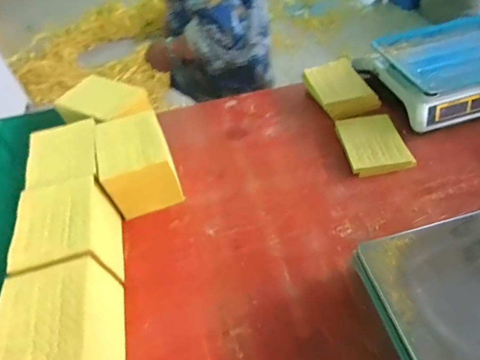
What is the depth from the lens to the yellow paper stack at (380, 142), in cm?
76.0
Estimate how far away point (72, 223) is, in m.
0.551
